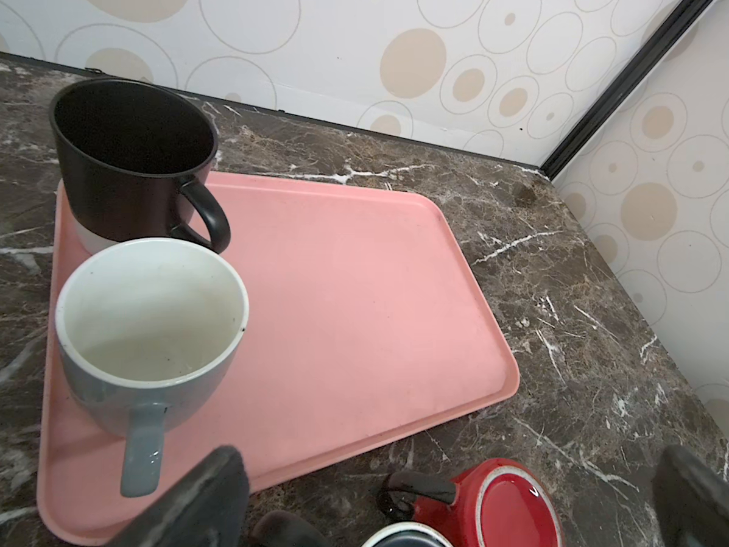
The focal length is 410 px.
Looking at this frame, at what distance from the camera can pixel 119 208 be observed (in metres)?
0.294

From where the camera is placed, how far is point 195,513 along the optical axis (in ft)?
0.291

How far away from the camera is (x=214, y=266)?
262mm

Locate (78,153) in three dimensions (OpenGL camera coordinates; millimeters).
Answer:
(-158, 66, -266)

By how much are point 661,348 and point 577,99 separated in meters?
0.462

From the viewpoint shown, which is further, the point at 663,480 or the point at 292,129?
the point at 292,129

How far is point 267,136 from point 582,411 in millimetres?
482

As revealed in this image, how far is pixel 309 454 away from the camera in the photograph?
32.4cm

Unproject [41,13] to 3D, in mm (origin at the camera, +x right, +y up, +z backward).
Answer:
(-295, 232, -434)

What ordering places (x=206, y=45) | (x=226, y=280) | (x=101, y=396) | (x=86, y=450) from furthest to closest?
(x=206, y=45) > (x=86, y=450) > (x=226, y=280) > (x=101, y=396)

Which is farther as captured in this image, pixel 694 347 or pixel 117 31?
pixel 694 347

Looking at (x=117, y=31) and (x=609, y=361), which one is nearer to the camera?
(x=117, y=31)

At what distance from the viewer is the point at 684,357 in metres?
0.645

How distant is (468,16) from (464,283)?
35.6 centimetres

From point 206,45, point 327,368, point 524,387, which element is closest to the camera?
point 327,368

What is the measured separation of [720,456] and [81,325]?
0.729 meters

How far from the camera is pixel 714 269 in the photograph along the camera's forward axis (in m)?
0.593

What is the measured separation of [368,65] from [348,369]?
397 millimetres

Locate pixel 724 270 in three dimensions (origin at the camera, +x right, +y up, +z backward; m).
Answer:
(0.601, 0.001, -0.580)

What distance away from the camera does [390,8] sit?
503 millimetres

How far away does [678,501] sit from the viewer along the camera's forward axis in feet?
0.253

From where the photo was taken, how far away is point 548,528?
266mm

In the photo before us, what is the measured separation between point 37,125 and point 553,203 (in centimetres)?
71.3
